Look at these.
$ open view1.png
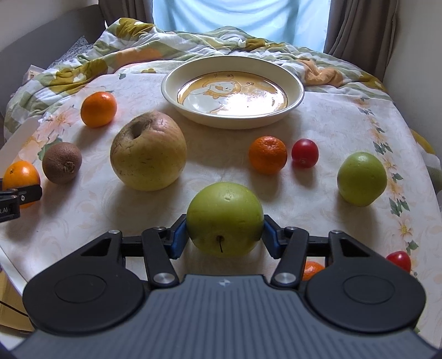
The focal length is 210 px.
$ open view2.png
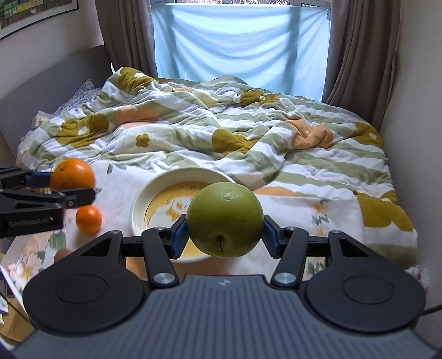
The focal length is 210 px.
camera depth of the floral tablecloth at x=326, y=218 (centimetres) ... 34.6
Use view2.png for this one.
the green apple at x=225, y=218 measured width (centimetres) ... 4.6
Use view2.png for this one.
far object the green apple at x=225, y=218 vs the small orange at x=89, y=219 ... small orange
